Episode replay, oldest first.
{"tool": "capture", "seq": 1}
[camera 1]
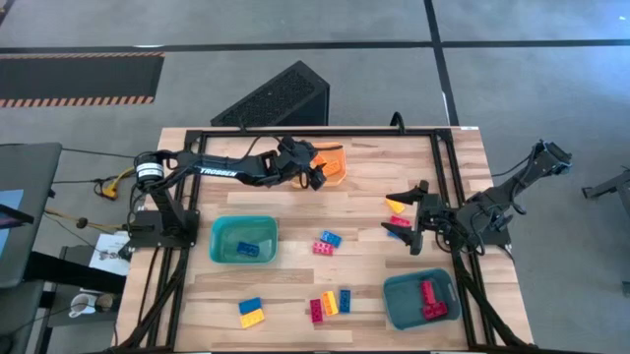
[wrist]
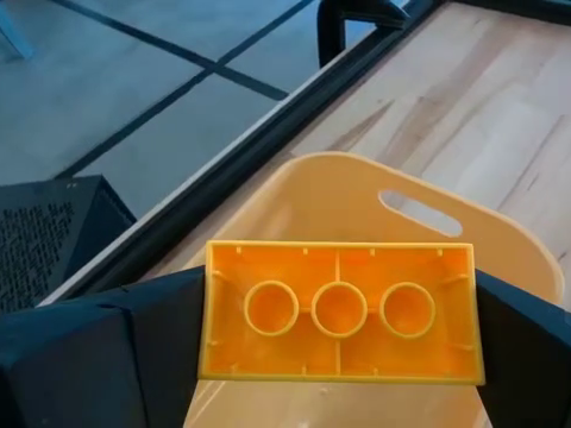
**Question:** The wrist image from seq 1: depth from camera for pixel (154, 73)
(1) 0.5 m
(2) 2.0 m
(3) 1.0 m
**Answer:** (2)

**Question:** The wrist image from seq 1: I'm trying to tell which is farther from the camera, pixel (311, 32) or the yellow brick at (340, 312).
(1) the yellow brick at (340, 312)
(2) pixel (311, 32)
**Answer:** (2)

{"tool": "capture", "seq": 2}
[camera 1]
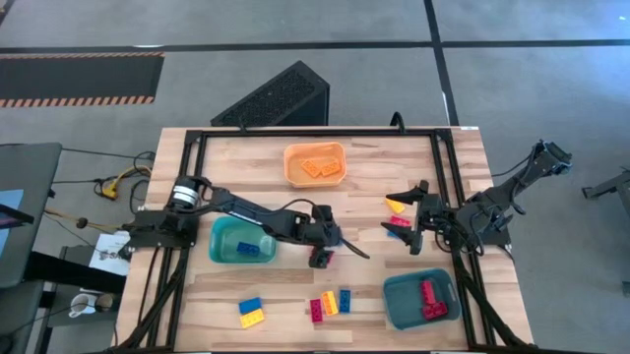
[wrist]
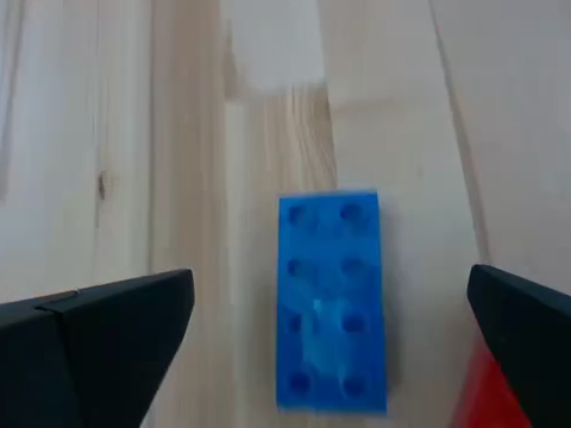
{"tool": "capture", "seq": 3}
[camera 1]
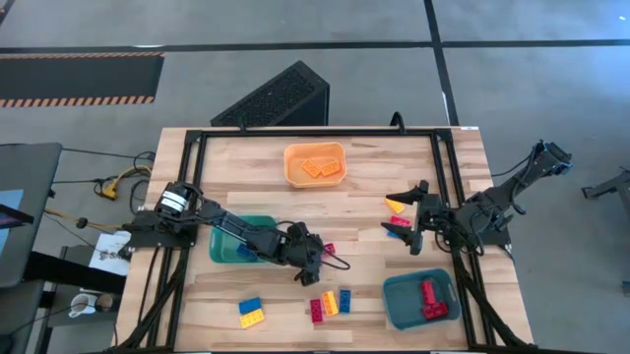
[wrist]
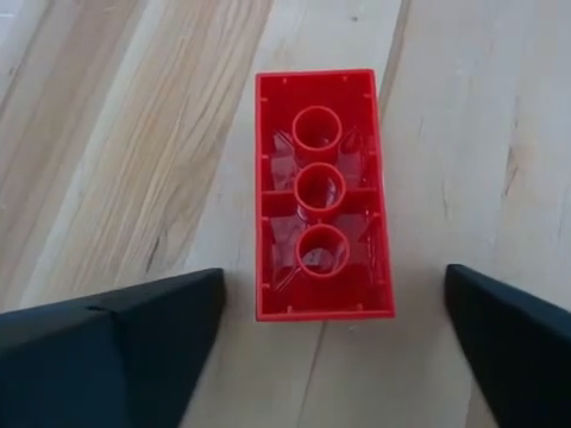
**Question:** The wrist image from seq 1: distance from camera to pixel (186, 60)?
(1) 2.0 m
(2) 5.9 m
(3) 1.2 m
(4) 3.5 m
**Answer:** (1)

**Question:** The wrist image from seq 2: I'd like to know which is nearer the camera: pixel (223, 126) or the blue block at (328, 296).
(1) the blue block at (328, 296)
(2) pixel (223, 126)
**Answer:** (1)

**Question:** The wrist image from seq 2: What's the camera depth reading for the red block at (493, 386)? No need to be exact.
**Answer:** 0.1 m

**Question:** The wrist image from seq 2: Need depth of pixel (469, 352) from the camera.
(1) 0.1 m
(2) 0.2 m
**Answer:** (1)

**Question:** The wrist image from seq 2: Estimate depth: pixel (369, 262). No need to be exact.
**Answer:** 0.1 m

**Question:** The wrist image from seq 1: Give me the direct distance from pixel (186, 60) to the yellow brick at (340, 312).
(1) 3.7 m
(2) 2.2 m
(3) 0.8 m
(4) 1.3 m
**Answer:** (2)

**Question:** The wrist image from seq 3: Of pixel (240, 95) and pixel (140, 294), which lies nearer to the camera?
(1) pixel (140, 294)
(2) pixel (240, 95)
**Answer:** (1)

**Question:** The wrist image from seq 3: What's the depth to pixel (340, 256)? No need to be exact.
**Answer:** 0.1 m

